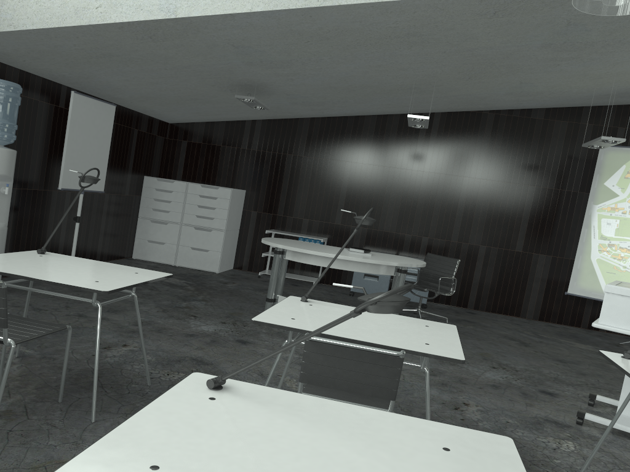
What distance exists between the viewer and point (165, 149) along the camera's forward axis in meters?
8.09

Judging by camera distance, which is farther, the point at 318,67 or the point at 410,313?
the point at 410,313

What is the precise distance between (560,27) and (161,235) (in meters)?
5.47

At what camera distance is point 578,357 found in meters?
5.43

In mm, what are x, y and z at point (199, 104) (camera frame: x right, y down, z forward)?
(-1419, -1624, 6713)

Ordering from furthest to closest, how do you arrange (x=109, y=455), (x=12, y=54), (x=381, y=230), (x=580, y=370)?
(x=381, y=230) → (x=580, y=370) → (x=12, y=54) → (x=109, y=455)

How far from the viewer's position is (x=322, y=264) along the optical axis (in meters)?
4.86

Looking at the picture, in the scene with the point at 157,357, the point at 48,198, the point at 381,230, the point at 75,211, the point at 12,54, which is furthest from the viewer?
the point at 381,230

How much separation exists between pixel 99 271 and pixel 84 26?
2050mm

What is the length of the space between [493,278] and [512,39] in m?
3.78

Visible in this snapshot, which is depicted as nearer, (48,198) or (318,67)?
(318,67)

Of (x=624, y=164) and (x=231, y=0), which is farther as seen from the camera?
(x=624, y=164)

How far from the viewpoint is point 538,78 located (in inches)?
220

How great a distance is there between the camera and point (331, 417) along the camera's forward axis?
1.41m

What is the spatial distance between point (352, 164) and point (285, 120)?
116cm

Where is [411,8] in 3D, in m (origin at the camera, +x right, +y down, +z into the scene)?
(0.65, -1.53, 3.67)

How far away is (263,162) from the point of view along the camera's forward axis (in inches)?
309

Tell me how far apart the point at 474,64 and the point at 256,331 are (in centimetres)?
312

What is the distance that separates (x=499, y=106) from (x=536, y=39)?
108 inches

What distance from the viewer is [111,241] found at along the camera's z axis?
710 centimetres

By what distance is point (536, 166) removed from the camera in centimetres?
716

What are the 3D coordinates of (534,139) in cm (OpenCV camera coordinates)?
(288, -127, 716)

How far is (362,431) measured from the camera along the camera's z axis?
1354 mm
